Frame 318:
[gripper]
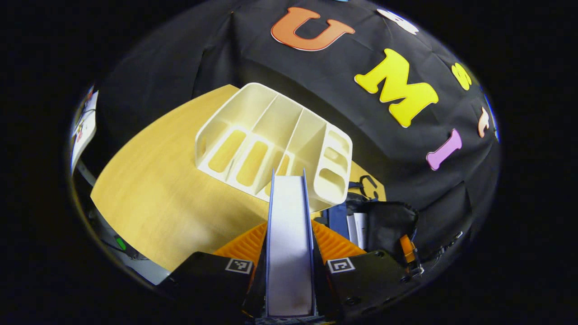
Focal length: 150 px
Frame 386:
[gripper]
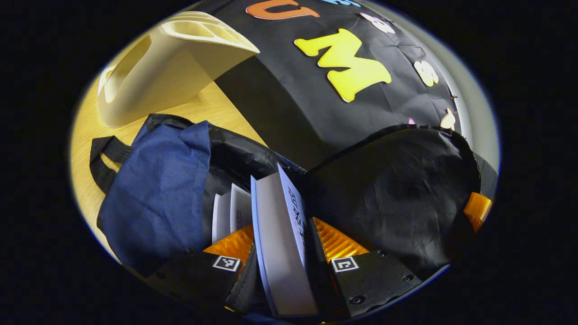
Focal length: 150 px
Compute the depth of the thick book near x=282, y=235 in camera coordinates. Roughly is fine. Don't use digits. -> four inches
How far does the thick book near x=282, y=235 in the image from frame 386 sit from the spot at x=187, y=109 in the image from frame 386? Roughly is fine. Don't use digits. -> thirteen inches
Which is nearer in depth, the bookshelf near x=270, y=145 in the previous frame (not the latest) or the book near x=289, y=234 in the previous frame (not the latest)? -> the book
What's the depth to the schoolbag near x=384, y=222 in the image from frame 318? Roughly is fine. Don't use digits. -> fourteen inches
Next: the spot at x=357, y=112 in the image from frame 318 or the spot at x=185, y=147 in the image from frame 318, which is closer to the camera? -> the spot at x=185, y=147 in the image from frame 318
